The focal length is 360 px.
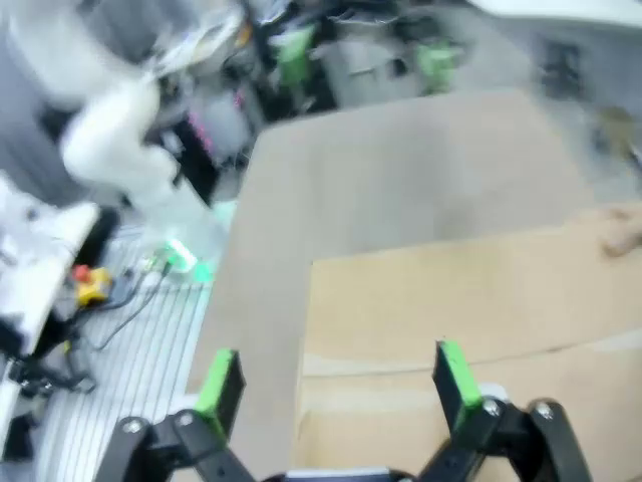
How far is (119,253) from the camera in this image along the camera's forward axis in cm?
86.1

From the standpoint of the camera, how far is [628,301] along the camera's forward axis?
0.239 meters

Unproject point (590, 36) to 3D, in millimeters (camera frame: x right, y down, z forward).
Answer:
(2825, -2263, 2567)

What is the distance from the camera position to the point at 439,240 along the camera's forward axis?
0.463 m

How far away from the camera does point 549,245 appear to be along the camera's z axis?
301mm

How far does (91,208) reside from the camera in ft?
2.846

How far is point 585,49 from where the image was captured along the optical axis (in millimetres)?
2393

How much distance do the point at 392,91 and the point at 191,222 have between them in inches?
83.76

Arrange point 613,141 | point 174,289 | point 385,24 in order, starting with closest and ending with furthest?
point 385,24 → point 174,289 → point 613,141

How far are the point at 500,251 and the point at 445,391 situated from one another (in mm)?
237

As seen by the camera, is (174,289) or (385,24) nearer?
(385,24)

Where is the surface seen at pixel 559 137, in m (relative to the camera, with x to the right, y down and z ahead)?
(0.425, -0.205, 0.532)

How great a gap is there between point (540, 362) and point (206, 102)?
220.2 cm

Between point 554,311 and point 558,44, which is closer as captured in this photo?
point 554,311

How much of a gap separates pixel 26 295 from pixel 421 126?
0.999 metres

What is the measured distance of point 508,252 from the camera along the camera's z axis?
1.017ft

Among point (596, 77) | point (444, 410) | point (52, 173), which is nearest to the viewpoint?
point (444, 410)

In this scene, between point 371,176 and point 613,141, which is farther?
point 613,141

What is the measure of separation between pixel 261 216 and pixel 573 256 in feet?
1.499

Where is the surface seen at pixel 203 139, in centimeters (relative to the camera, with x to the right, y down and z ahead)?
(-77.5, -72.3, 218.1)

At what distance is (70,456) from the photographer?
1.645 feet

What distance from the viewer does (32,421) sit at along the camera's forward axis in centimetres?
58.1

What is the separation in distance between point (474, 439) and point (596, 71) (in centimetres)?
339.8
